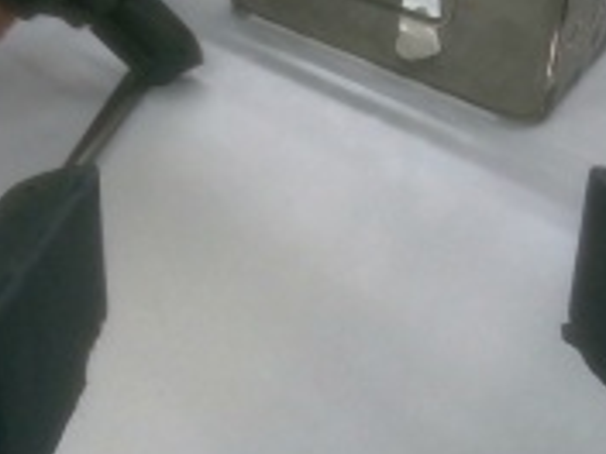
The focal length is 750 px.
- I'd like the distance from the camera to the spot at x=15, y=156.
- Roughly 28.1 centimetres
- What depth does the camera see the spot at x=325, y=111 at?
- Roughly 27.9 centimetres
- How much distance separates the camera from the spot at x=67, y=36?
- Roughly 32.9 centimetres
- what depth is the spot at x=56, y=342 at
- Roughly 8.1 centimetres
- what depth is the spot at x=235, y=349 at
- Roughly 21.8 centimetres
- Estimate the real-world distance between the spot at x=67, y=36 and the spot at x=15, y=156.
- Roughly 7.7 centimetres
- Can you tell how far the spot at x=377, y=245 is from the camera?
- Roughly 23.7 centimetres
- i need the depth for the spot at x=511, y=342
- Roughly 21.1 centimetres
